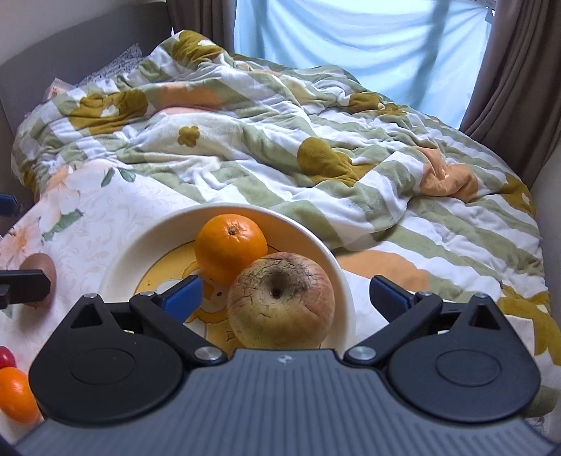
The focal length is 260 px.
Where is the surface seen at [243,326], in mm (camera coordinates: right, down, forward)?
(-24, 66, 145)

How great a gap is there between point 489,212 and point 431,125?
447 mm

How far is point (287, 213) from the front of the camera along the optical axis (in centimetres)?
44.1

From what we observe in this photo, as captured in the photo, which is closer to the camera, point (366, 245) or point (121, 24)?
point (366, 245)

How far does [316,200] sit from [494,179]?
629 millimetres

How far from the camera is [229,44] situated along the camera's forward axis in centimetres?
118.9

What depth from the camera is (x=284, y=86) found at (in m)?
0.78

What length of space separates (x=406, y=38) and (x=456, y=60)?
25.9 centimetres

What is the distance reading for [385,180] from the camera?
527 millimetres

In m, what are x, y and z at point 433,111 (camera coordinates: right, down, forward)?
(0.755, -0.526, 1.087)

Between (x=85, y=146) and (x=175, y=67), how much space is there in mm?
465

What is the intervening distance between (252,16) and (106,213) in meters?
1.44

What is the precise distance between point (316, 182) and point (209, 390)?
541 millimetres

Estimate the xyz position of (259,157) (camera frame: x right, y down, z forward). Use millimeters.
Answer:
(-58, -142, 625)

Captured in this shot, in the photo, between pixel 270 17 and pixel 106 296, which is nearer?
pixel 106 296

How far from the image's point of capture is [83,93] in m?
0.69

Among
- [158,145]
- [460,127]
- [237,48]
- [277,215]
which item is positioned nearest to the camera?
[277,215]

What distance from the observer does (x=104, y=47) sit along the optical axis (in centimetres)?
87.1

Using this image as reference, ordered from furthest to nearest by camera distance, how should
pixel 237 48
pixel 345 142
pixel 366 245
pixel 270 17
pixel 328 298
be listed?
pixel 237 48 → pixel 270 17 → pixel 345 142 → pixel 366 245 → pixel 328 298

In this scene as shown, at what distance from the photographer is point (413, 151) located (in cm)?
62.3

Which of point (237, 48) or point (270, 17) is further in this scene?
point (237, 48)

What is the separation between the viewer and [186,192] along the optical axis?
529mm

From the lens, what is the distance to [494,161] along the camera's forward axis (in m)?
0.74
